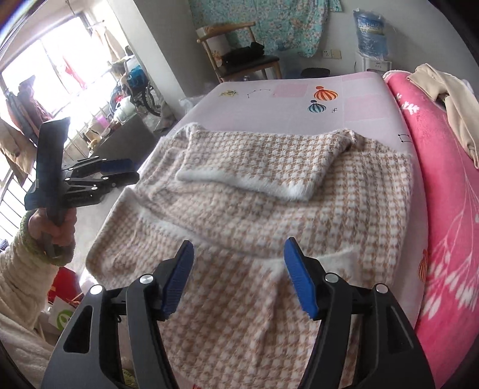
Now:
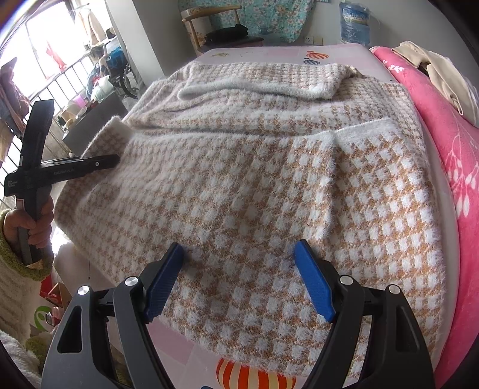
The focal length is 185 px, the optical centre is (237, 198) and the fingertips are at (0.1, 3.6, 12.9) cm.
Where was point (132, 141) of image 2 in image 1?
[142, 218]
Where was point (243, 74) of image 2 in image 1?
[232, 157]
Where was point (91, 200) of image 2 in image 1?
[115, 266]
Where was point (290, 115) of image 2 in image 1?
[256, 234]
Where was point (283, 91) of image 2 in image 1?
[262, 191]
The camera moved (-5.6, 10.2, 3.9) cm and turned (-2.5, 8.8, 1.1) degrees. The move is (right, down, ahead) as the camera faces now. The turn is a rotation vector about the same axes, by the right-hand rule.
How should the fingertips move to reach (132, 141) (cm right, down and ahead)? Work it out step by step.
In image 1: (142, 218)
Lens distortion: too large to triangulate
Depth by eye ≈ 21.2 cm
Right of the camera ≈ -14.2 cm
Down from the camera ≈ -7.7 cm
From the fingertips = (right, down, depth) - fingertips = (-14.2, -7.7, 21.2) - (0.1, 3.6, 12.9) = (-14.3, -11.3, 8.3) cm
Is that point where the fingertips would close? no
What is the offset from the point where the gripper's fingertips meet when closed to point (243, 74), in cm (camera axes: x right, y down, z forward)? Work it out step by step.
In image 1: (232, 157)
Lens distortion: too large to triangulate
Depth by eye ≈ 21.4 cm
Right of the camera ≈ 0.8 cm
Down from the camera ≈ -17.1 cm
From the fingertips = (right, down, depth) - fingertips = (0.8, -17.1, 21.4) - (0.1, 3.6, 12.9) = (0.7, -20.7, 8.5) cm
Is that point where the fingertips would close? no
